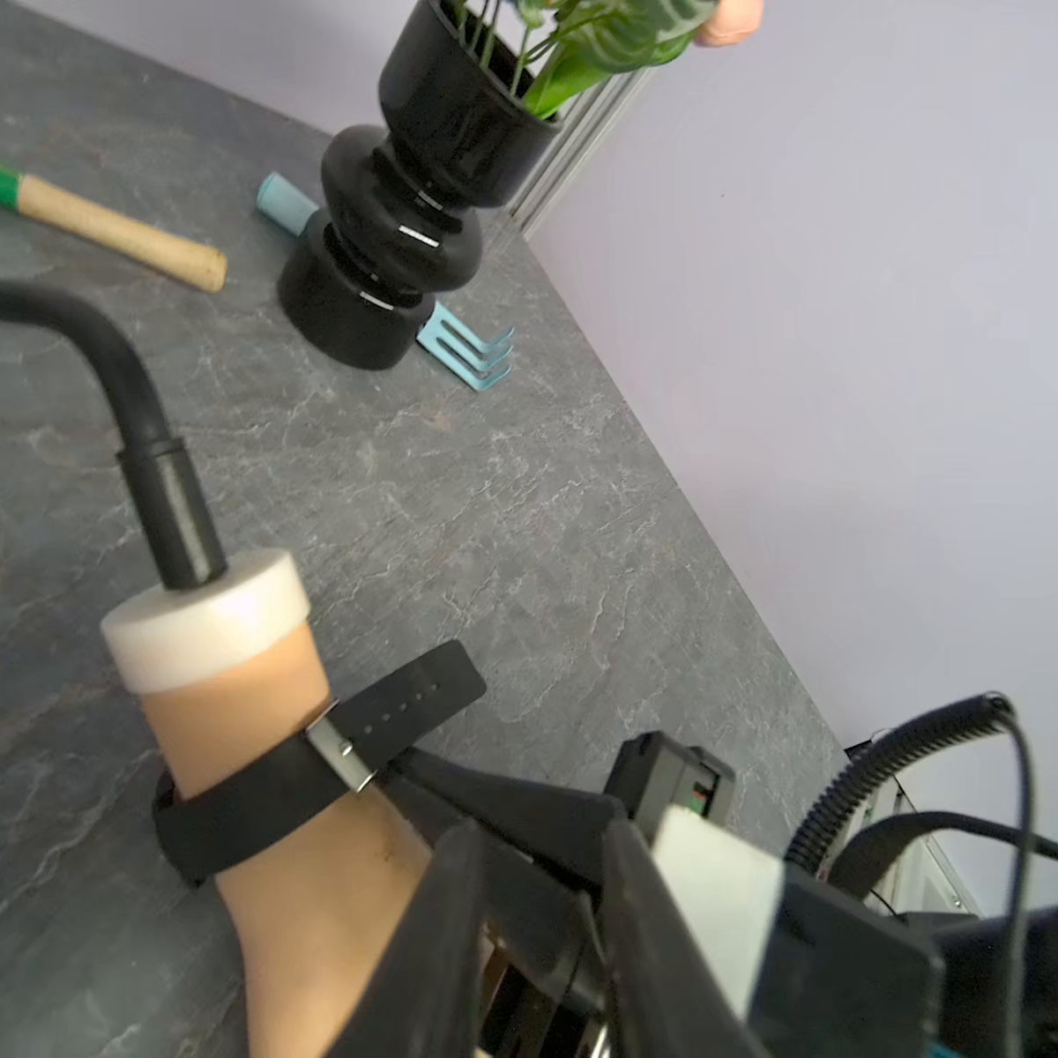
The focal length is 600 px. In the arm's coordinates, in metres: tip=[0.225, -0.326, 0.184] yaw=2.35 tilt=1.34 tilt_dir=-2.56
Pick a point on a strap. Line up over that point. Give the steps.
Strap: pixel (218, 828)
Spot straight below the gripper: (194, 1011)
Gap right in the image ≈ -0.027 m, ignoring height (the point only appears right of the landing spot because of the viewpoint)
Gap up in the image ≈ 0.025 m
Image right, in the arm's axes = (cos(yaw), sin(yaw)) = (cos(2.35), sin(2.35)) = (-0.703, 0.711)
Image up, in the arm's axes = (-sin(yaw), cos(yaw)) = (-0.711, -0.703)
Move = gap right × image right + gap up × image up = -0.027 × (-0.703, 0.711) + 0.025 × (-0.711, -0.703) = (0.001, -0.037) m
New position = tip + move = (0.225, -0.326) + (0.001, -0.037) = (0.226, -0.363) m
Distance to move = √(0.001² + (-0.037)²) = 0.037 m
Lined up already (within 0.02 m)? 0.037 ≥ 0.02, so no
